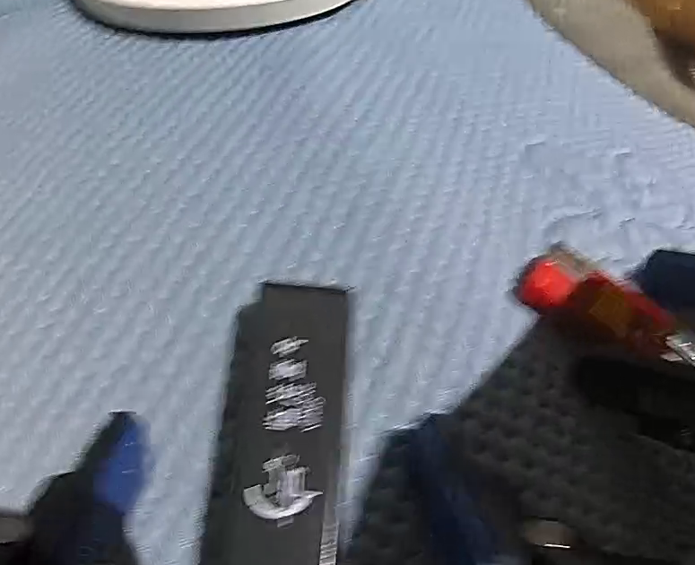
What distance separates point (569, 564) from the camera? About 7.1 centimetres.
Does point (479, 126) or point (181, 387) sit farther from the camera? Point (479, 126).
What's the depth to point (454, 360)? About 14.1 centimetres.
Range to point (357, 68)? About 20.9 centimetres.
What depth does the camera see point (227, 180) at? About 16.8 centimetres.
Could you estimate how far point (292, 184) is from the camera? About 17.0 centimetres.
